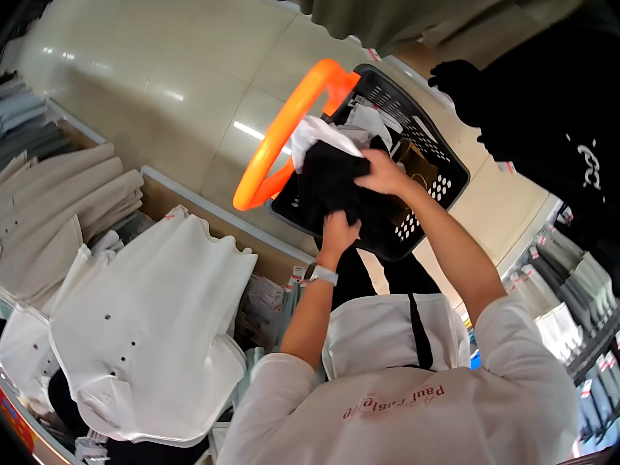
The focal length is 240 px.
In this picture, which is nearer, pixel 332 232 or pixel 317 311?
pixel 317 311

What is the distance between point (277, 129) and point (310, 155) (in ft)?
0.64

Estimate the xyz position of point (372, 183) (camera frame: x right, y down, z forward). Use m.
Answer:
(0.114, -0.089, 0.419)

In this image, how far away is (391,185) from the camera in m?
0.41

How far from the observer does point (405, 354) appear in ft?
1.27

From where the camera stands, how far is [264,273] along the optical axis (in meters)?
1.27

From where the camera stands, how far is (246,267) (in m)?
0.76

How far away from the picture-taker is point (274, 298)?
976mm

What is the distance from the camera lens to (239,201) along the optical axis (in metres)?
0.28

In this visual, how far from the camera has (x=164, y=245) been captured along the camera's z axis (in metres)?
0.62

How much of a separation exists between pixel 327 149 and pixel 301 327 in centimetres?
32.3

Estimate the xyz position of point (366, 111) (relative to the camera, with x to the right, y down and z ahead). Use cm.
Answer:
(14.3, -30.9, 54.4)

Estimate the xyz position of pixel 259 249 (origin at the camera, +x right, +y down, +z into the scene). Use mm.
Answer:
(-257, 87, 1194)

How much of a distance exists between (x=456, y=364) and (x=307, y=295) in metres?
0.34

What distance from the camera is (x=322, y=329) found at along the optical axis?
0.43 metres

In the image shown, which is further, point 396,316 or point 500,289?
point 396,316

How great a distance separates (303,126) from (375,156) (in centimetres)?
14.6

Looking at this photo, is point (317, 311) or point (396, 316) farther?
point (396, 316)

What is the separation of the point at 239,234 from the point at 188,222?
1.519 ft

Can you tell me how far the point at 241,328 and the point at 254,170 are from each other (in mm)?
864

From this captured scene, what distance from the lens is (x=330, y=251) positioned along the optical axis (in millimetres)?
483
